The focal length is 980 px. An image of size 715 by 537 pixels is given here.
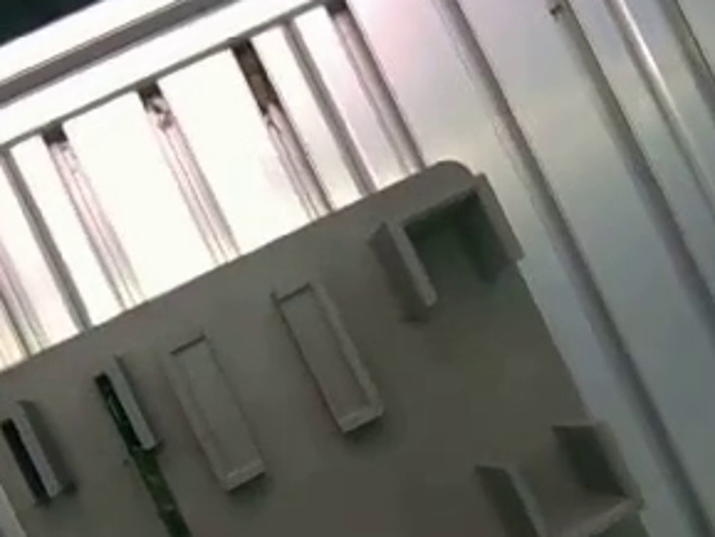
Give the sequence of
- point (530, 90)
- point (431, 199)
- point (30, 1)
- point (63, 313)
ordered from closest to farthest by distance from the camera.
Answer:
point (431, 199) → point (63, 313) → point (530, 90) → point (30, 1)

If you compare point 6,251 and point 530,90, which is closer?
point 6,251

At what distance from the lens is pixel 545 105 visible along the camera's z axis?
1.298 ft

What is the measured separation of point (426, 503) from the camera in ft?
1.177

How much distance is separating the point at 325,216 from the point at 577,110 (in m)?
0.109

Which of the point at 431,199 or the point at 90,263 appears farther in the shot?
the point at 90,263

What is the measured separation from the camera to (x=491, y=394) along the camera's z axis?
0.368 meters

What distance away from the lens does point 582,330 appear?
0.383 m

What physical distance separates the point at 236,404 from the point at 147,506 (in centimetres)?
5.0

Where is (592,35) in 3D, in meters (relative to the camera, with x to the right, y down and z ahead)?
(0.090, -0.089, 0.402)

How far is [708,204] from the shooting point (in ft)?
1.313

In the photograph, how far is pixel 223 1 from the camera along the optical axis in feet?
1.274

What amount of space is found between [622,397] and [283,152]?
160mm

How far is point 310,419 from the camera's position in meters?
0.357

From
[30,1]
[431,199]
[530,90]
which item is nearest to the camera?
[431,199]

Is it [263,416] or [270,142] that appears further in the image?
[270,142]

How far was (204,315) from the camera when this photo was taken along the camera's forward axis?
357mm

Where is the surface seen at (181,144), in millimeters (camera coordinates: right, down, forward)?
(-68, -47, 379)

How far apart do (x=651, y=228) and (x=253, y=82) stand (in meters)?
0.164

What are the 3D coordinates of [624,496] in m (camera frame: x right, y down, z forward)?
(0.089, 0.077, 0.332)

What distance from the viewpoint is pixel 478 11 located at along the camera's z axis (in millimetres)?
398

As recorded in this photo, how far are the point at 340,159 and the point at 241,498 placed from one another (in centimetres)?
13.4

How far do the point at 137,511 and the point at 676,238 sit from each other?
23.1 cm
